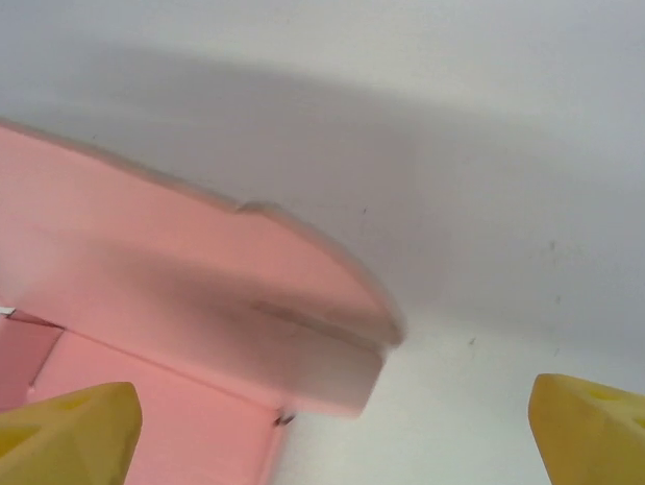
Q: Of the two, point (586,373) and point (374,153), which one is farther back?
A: Point (374,153)
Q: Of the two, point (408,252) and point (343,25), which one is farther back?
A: Point (343,25)
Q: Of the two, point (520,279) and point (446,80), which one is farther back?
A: Point (446,80)
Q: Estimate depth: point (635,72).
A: 10 inches
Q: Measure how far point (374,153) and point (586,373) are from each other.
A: 7 inches
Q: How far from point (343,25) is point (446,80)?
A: 3 inches
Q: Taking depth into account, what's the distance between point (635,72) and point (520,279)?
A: 6 inches
